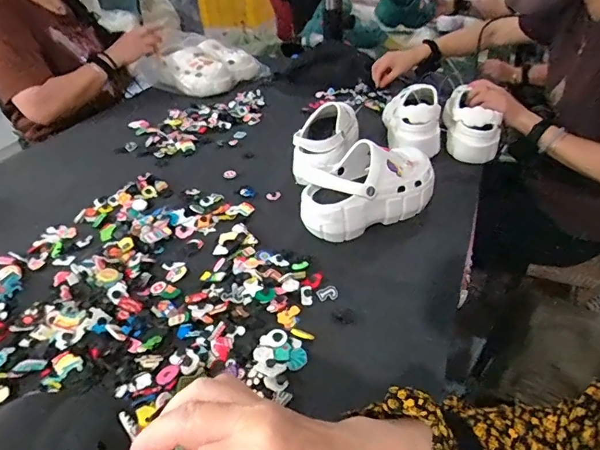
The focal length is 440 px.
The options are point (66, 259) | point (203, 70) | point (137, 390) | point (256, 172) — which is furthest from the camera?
point (203, 70)

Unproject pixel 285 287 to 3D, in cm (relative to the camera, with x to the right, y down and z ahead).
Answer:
(-1.9, 8.5, 60.1)

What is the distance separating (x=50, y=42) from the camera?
3.948ft

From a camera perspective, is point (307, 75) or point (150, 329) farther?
point (307, 75)

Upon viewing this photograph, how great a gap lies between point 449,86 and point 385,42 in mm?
1294

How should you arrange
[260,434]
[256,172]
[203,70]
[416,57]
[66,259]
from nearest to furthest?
[260,434] → [66,259] → [256,172] → [416,57] → [203,70]

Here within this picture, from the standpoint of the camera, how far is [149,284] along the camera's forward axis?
632mm

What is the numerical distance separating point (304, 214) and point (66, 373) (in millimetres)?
367

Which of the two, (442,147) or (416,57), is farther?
(416,57)

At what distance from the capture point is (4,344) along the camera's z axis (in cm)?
56.8

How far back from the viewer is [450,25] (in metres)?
2.147

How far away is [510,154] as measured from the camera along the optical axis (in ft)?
3.201

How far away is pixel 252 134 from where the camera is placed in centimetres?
105.4

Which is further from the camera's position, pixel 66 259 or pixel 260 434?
pixel 66 259

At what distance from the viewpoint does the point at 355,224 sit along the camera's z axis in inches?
26.42

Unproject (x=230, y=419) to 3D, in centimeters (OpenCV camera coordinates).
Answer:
(-3.8, 10.8, 24.7)

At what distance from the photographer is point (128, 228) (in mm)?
721

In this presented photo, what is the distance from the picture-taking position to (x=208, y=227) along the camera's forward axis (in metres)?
0.740

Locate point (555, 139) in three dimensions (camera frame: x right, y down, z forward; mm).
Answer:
(503, -169, 818)

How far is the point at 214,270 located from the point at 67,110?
0.787 meters

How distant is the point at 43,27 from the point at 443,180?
1.089 meters

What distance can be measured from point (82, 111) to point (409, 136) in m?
0.864

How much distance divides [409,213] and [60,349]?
52.6 centimetres
